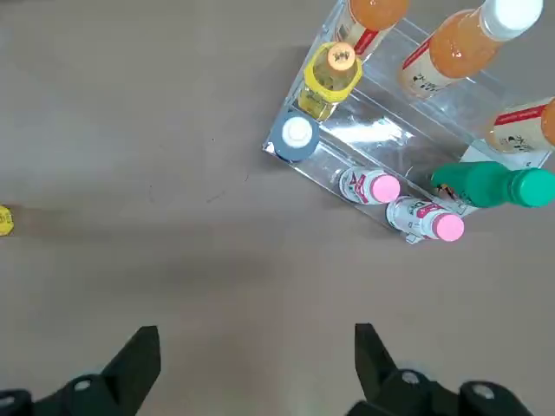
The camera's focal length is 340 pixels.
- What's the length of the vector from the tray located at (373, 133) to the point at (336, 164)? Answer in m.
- approx. 0.103 m
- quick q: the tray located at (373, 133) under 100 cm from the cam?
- yes
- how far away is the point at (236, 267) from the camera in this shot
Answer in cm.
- approx. 68.2 cm
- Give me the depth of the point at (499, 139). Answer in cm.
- approx. 43.8 cm
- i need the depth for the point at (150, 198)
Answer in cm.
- approx. 66.6 cm
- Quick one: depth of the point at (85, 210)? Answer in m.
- approx. 0.669 m
